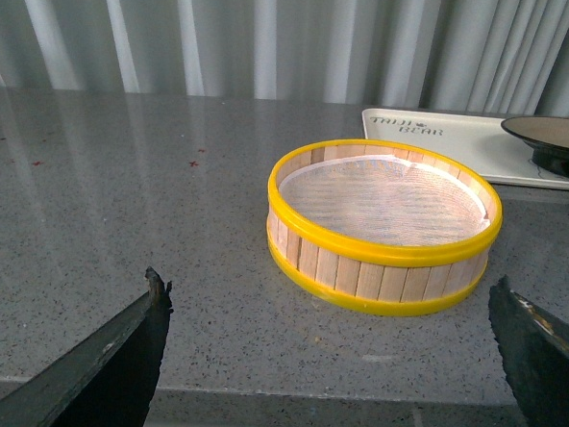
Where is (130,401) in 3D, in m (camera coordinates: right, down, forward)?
(-0.032, 0.039, 0.079)

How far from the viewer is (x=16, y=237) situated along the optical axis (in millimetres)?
375

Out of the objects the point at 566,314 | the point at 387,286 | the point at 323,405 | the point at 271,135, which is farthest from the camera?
the point at 271,135

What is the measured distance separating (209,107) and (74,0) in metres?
0.319

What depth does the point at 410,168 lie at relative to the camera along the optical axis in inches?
17.43

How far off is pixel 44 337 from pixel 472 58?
0.793 meters

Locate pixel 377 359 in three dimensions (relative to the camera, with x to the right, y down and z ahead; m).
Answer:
(0.065, 0.101, 0.264)

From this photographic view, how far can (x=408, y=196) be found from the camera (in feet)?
1.355

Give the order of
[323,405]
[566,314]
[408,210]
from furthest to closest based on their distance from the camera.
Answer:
[408,210], [566,314], [323,405]

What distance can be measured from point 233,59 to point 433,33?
397 mm

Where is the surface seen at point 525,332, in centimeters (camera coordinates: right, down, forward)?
(5.4, 2.6, 8.3)

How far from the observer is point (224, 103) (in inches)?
31.99

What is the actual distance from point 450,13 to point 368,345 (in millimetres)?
693

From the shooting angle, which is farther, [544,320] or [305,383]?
[305,383]

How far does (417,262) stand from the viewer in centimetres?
27.2

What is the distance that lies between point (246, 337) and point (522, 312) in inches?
8.66

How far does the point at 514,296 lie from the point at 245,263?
0.911 feet

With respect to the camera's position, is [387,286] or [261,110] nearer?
[387,286]

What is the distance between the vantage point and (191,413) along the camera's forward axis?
0.248 m

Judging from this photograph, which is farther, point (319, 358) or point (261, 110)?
point (261, 110)

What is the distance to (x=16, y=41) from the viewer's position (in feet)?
2.622

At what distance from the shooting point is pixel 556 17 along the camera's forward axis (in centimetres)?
67.5

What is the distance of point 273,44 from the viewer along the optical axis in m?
0.745
